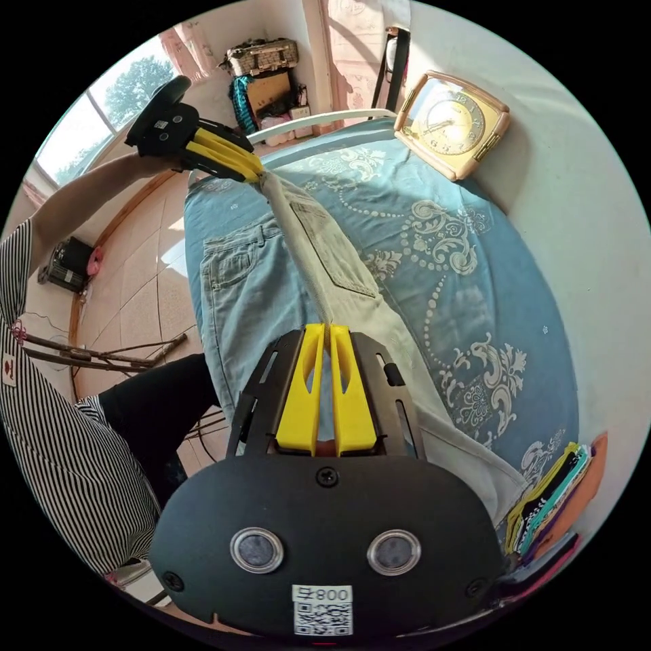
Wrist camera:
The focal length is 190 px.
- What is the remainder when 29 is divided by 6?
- The remainder is 5.
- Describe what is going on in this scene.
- A person in a striped top is handling a pair of jeans with hand-held grippers over a patterned blue bedspread. A clock and a stack of folded, colourful cloth items are also there. Sunlight comes through a window into the room, which has a tiled floor.
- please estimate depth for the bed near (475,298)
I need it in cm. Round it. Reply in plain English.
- That's 44 cm.
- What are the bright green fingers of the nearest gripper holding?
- The fingers are yellow, not green; they're holding pale jeans.
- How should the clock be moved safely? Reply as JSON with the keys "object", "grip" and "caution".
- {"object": "clock", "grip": "hold it firmly by the sides of its frame", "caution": "avoid pressing on the face or dropping it"}
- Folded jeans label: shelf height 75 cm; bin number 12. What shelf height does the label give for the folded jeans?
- The label gives a shelf height of 75 cm.
